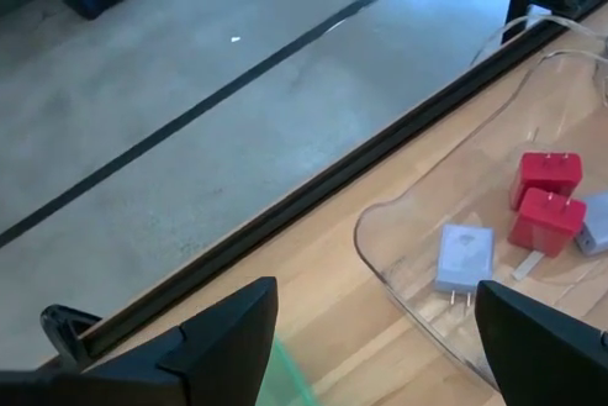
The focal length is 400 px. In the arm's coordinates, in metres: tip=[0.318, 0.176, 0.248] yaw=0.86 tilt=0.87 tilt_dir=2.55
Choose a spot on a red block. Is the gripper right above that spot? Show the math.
Red block: pixel (549, 221)
Going straight down, the gripper lands at: (395, 399)
Error right in the picture ~ 0.132 m
Error up in the picture ~ 0.120 m
Picture right, in the arm's axes = (cos(yaw), sin(yaw)) = (cos(0.86), sin(0.86)) = (0.652, 0.758)
Picture up, in the arm's axes = (-sin(yaw), cos(yaw)) = (-0.758, 0.652)
Move = error right * picture right + error up * picture up = 0.132 * (0.652, 0.758) + 0.120 * (-0.758, 0.652) = (-0.005, 0.178) m
Goal = tip + move = (0.318, 0.176) + (-0.005, 0.178) = (0.313, 0.354) m
Length of the move = sqrt((-0.005)**2 + 0.178**2) = 0.178 m
Lined up (within 0.02 m)? 0.178 >= 0.02, so no
